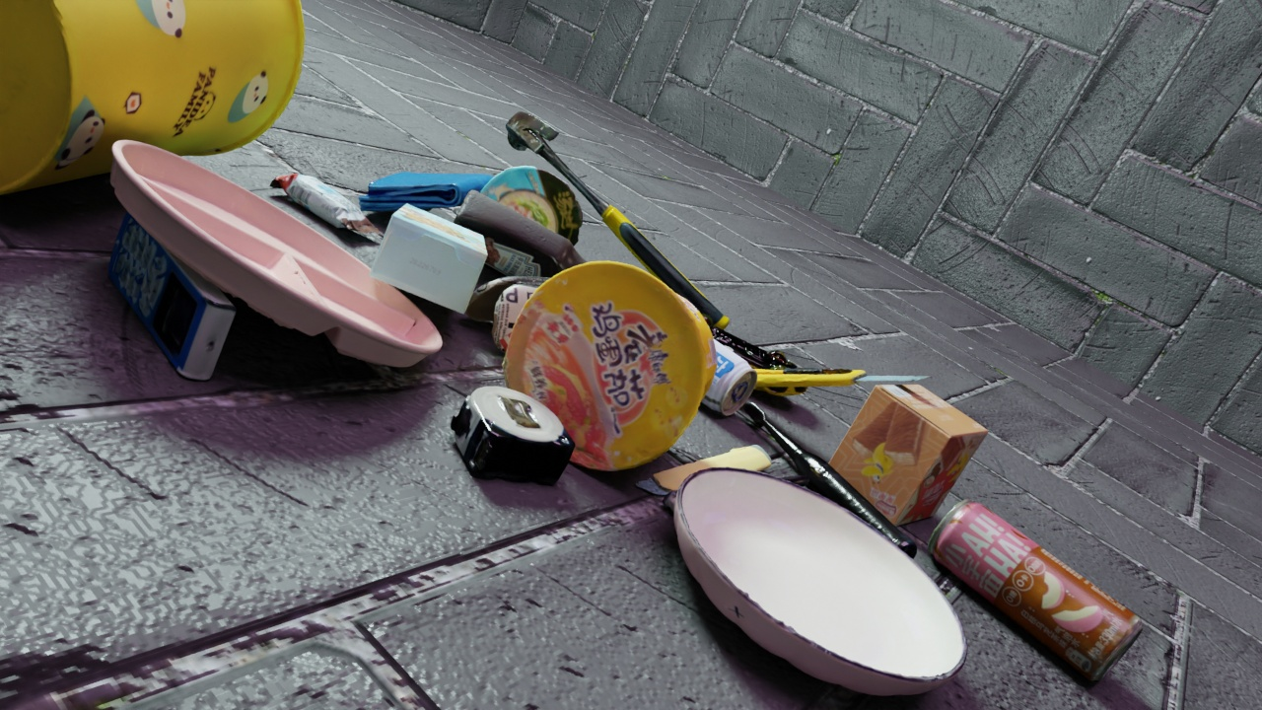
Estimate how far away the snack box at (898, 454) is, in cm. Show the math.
Edge pixels: (939, 397), (870, 503)
True size ≈ 10.9 cm
Size in pixels = √((939 - 870)² + (503 - 397)²) = 126 px
Focal length ≈ 900 px
Depth = focal length · true size / size in pixels = 900 · 10.9 / 126 = 77.9 cm
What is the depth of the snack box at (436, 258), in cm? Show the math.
Edge pixels: (382, 238), (479, 277)
True size ≈ 8.4 cm
Size in pixels = √((479 - 382)² + (277 - 238)²) = 105 px
Depth = focal length · true size / size in pixels = 900 · 8.4 / 105 = 72.0 cm
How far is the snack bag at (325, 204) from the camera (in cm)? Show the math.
Edge pixels: (281, 175), (377, 234)
True size ≈ 10.1 cm
Size in pixels = √((377 - 281)² + (234 - 175)²) = 113 px
Depth = focal length · true size / size in pixels = 900 · 10.1 / 113 = 80.4 cm
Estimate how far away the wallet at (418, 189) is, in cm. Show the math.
Edge pixels: (361, 196), (481, 190)
True size ≈ 12.1 cm
Size in pixels = √((481 - 361)² + (196 - 190)²) = 120 px
Depth = focal length · true size / size in pixels = 900 · 12.1 / 120 = 90.8 cm
